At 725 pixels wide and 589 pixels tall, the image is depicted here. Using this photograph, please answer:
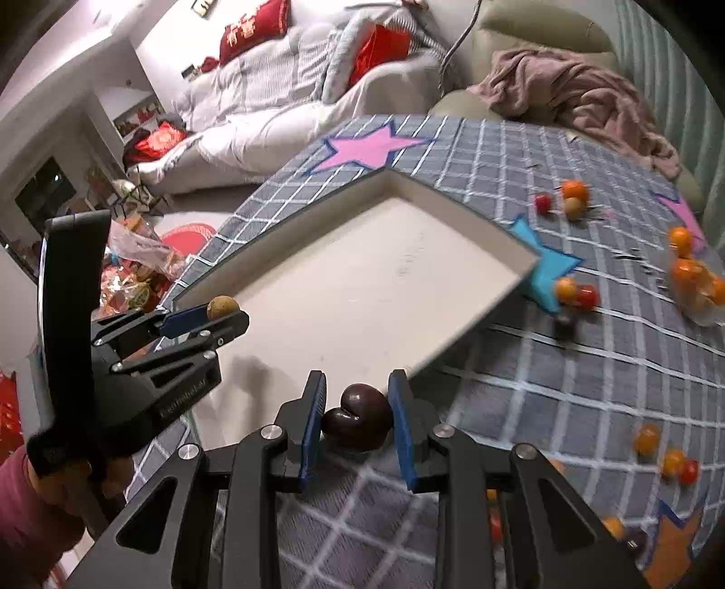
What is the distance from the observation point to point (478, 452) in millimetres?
66

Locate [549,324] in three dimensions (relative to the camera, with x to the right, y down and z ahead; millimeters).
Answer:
(153, 11, 181)

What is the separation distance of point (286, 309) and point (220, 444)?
0.435 feet

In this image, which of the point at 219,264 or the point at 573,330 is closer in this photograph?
the point at 573,330

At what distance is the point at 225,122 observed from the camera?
1.440m

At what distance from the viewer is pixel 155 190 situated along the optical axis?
74.98 inches

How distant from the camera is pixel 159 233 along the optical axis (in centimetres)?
182.7

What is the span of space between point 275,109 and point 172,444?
1.607m

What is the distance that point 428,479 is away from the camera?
0.065 metres

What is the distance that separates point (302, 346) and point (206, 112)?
2.535 meters

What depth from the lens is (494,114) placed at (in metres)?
0.572

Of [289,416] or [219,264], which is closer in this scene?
[289,416]

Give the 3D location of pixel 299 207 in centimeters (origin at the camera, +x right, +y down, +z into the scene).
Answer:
(-7.4, -13.6, 35.0)

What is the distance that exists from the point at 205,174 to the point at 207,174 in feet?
0.039

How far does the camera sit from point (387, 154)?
1.266ft

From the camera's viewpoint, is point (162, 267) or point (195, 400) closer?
point (195, 400)

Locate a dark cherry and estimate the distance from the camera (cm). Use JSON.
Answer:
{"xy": [357, 419], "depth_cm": 10.1}

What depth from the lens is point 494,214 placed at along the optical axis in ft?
0.854
